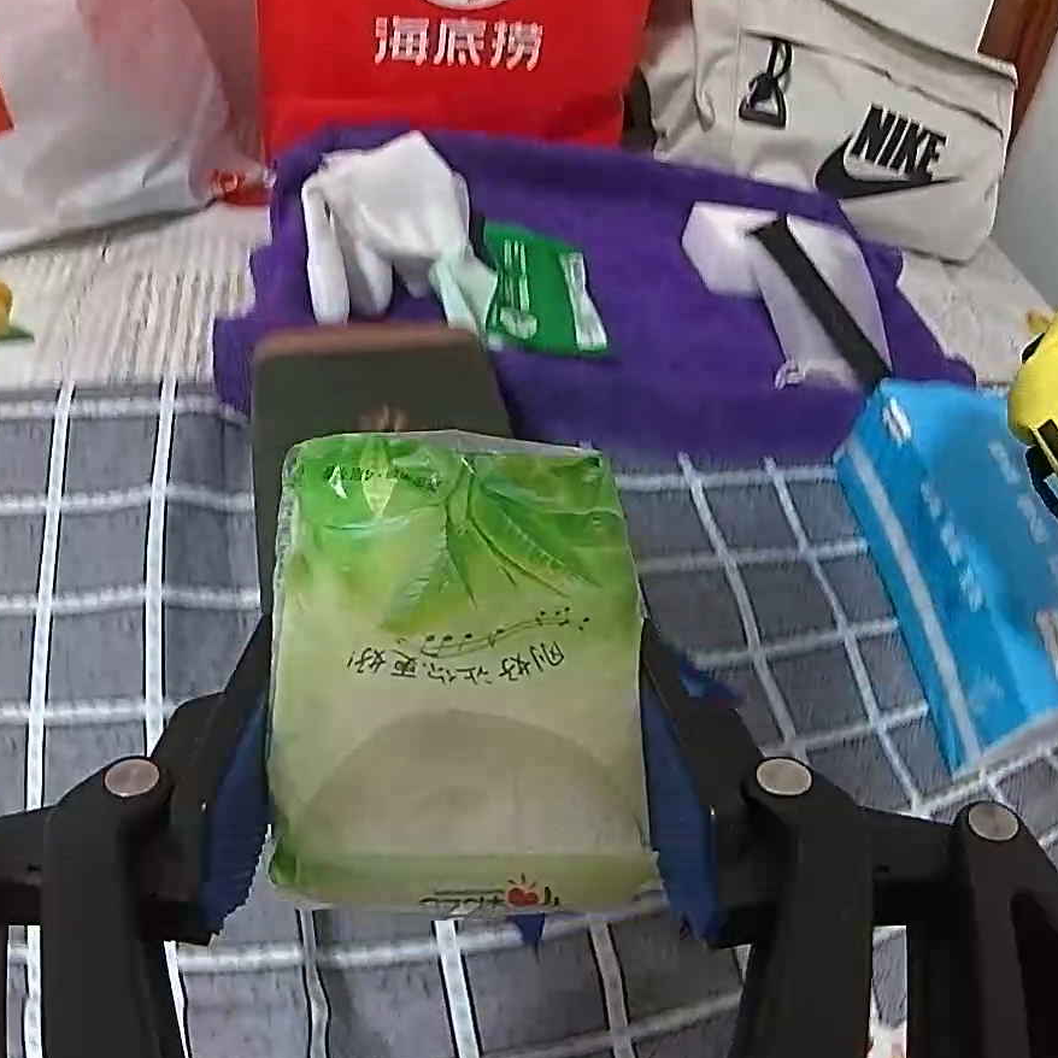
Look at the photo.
From the viewpoint of this photo, the purple towel is 28.5 cm away.
From the camera's viewpoint, the closer of the white glove at [383, 210] and the green tissue pack is the green tissue pack.
The breadth of the green tissue pack is about 5.2 cm.
The segment joining the green tissue pack at [457, 601] and the purple towel at [685, 378] has a length of 20.7 cm.
